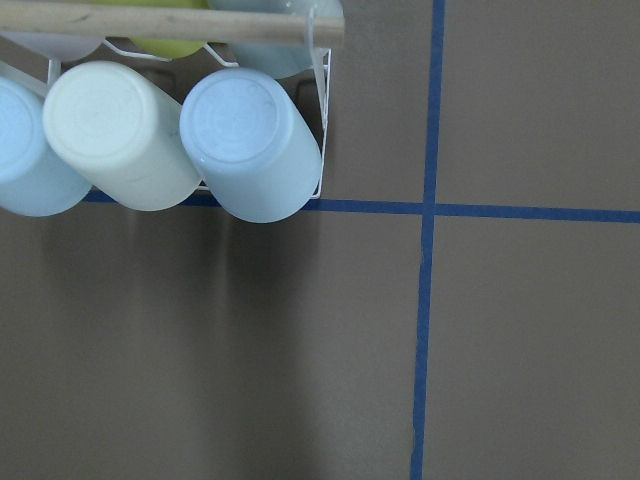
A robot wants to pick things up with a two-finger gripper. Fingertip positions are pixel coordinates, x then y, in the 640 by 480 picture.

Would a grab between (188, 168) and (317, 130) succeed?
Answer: Yes

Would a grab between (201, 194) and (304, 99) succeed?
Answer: Yes

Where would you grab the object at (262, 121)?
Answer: [[196, 201], [312, 97]]

